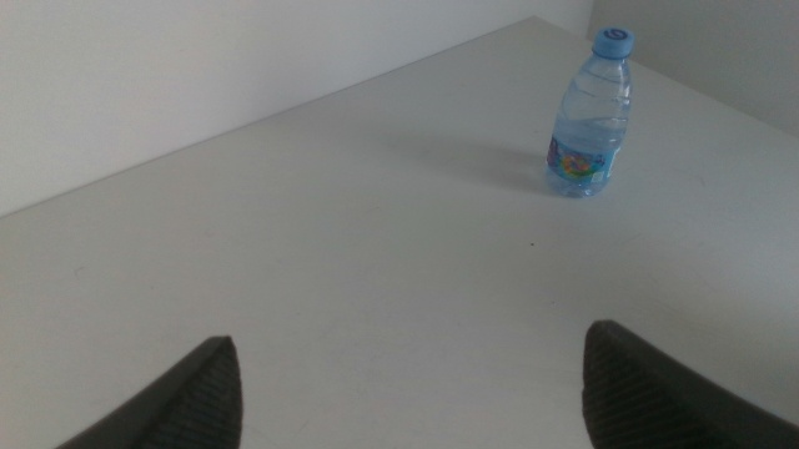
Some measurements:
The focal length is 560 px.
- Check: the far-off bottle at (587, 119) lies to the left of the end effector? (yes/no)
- No
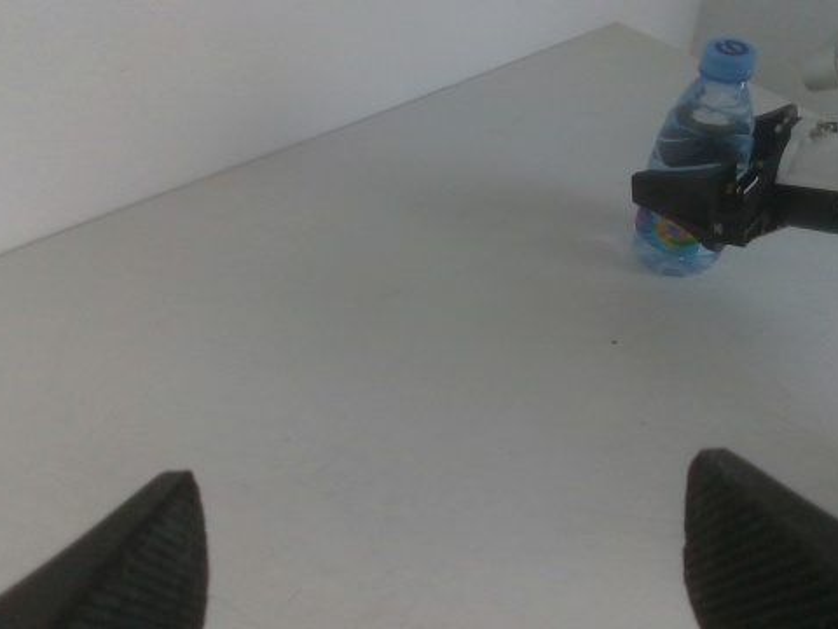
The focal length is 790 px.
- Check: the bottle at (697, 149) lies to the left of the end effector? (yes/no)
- No
